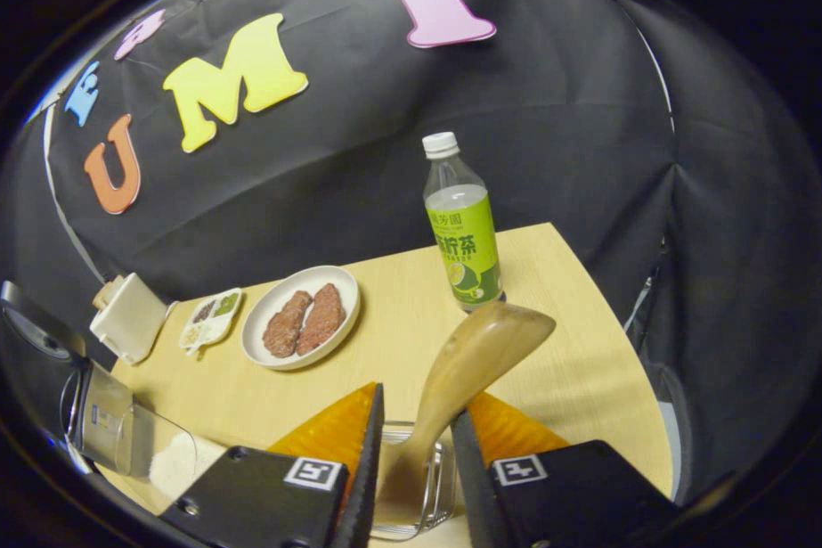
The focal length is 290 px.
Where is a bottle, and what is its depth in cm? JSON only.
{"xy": [457, 204], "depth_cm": 25.1}
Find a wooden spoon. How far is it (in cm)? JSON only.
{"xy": [504, 329], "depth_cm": 8.7}
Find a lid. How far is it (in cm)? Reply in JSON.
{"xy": [441, 146], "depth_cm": 22.9}
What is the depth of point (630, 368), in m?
0.20
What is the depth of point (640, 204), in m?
0.50
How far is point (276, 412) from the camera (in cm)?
29.3
